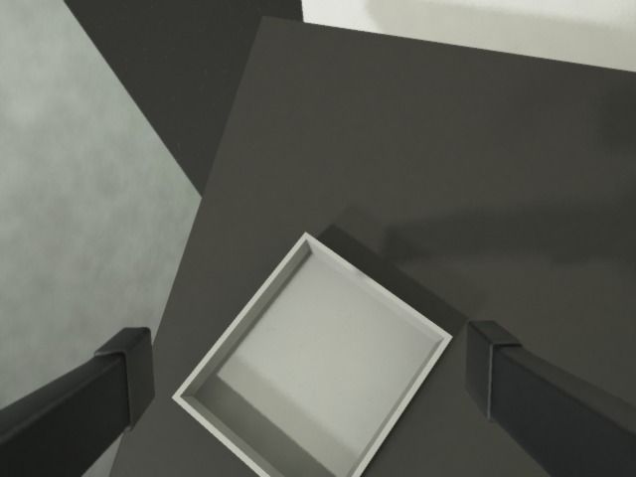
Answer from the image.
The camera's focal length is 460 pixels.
the depth at pixel (500, 285)? Reply in plain English.
=> The camera sees pixel (500, 285) at a depth of 317mm.
What's the spatial distance between the tray seen at (312, 369) and pixel (496, 204)? Reply in plain English.
=> Straight-line distance, the tray seen at (312, 369) to pixel (496, 204): 176mm.
The tray seen at (312, 369) is how far from the camera? Reply in plain English.
=> The distance between the lens and the tray seen at (312, 369) is 302mm.
Which is nearer in depth, pixel (380, 51) or pixel (205, 399)? Reply in plain English.
=> Between pixel (380, 51) and pixel (205, 399), the one more in the foreground is pixel (205, 399).
Which is nearer in depth, pixel (496, 204) or pixel (78, 141)? Reply in plain English.
=> For pixel (496, 204) versus pixel (78, 141), closer to the camera is pixel (496, 204).
From the camera, how far is pixel (65, 236)? Reply in plain English.
=> Pixel (65, 236) appears at a camera distance of 535mm.
Depth of pixel (418, 75) from the viewer? Reply in plain English.
=> As far as I can tell, pixel (418, 75) is 374mm from the camera.
